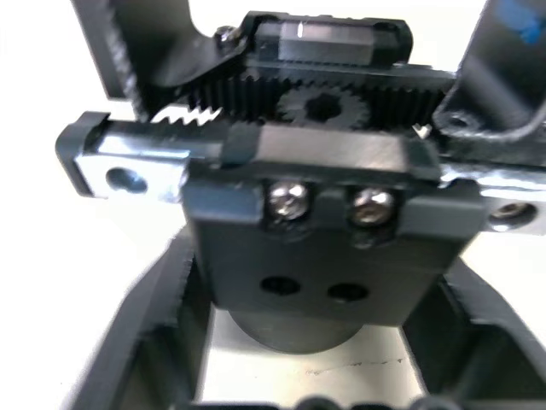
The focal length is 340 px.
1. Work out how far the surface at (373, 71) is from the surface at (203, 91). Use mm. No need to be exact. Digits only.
35
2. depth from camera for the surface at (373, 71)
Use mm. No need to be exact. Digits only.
70
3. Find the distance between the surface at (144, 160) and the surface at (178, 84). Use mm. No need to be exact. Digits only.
15
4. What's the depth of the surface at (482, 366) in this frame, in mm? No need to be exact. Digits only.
60
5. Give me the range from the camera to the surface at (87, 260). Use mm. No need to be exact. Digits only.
116
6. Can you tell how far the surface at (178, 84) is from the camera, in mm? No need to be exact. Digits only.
59
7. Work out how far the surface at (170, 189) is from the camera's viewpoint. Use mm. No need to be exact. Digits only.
58
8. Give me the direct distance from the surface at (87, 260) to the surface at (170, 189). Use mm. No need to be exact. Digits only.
77
